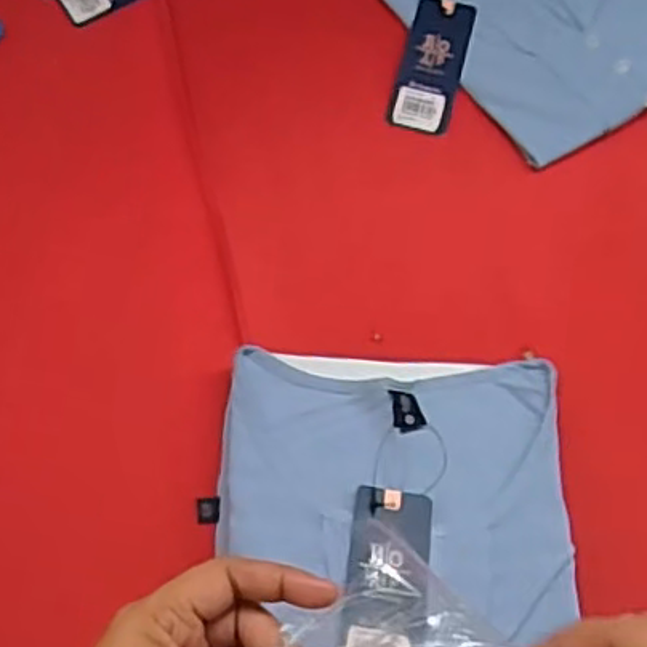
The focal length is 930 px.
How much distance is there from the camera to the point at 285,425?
0.587m

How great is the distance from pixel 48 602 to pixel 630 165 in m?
0.522

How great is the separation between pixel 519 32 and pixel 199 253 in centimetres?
31.4

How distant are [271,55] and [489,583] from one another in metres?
0.433

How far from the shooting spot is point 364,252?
2.264 feet

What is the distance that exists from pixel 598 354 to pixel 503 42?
25.6 centimetres

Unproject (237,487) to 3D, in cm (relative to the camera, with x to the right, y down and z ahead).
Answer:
(-5.3, 10.1, 56.7)

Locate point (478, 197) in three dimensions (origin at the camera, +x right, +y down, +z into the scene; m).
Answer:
(0.113, -0.093, 0.718)

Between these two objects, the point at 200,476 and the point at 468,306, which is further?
the point at 468,306

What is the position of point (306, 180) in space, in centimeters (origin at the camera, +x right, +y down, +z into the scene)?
(-1.4, -10.7, 70.6)

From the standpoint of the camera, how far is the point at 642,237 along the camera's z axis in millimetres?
715

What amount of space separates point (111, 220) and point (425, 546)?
317 millimetres

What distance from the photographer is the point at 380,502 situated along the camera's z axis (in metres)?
0.570

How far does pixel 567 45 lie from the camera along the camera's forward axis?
0.752 metres

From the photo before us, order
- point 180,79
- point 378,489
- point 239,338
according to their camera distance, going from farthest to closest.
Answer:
1. point 180,79
2. point 239,338
3. point 378,489

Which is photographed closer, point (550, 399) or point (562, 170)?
point (550, 399)

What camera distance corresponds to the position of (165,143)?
2.296 ft

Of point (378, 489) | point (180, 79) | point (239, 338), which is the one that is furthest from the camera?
point (180, 79)

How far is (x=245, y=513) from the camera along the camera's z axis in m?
0.559

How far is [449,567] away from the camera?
564mm

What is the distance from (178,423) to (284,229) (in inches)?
6.60

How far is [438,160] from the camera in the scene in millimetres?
725

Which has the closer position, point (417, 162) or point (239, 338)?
point (239, 338)
